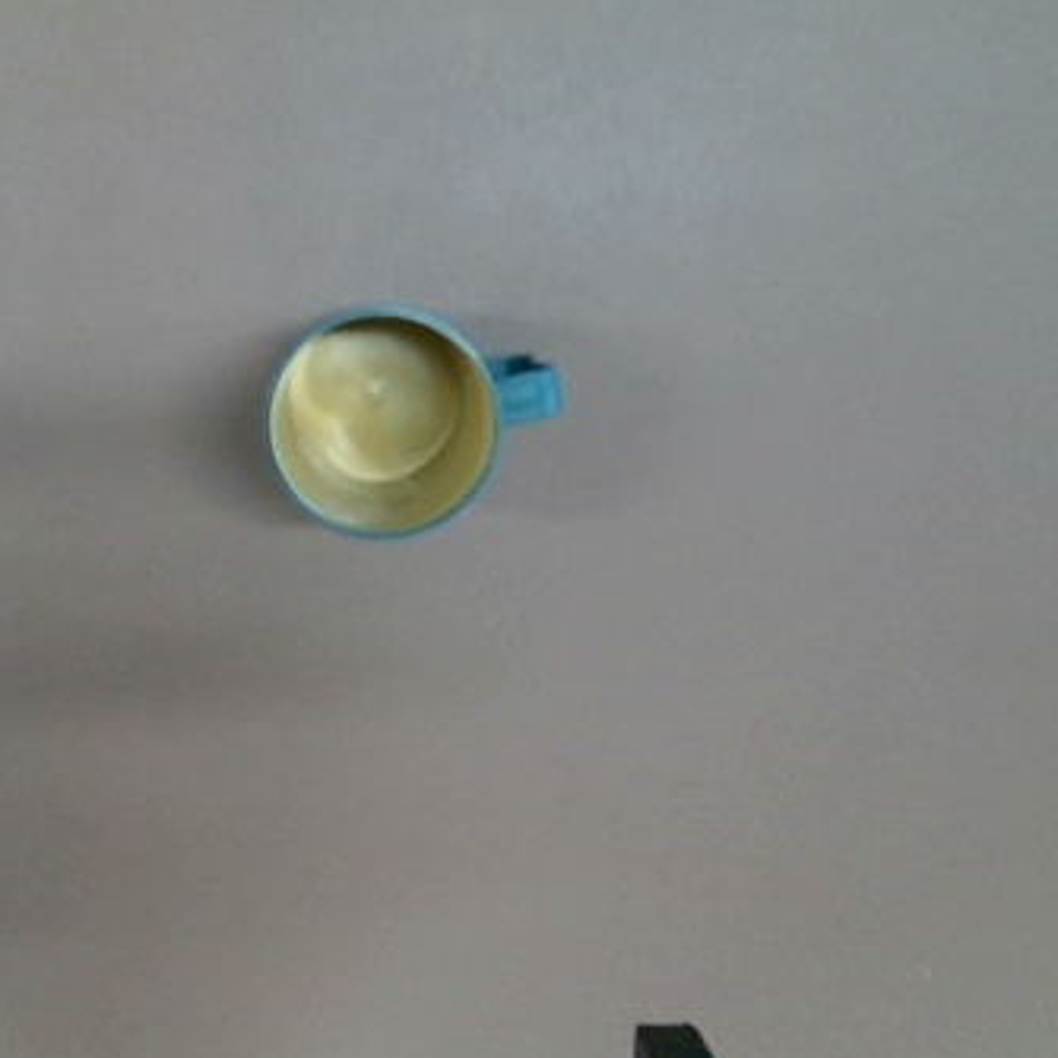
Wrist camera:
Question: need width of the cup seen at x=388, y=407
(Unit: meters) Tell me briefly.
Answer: 0.094 meters or so.

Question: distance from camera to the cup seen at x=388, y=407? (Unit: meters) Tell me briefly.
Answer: Estimated at 0.516 meters.

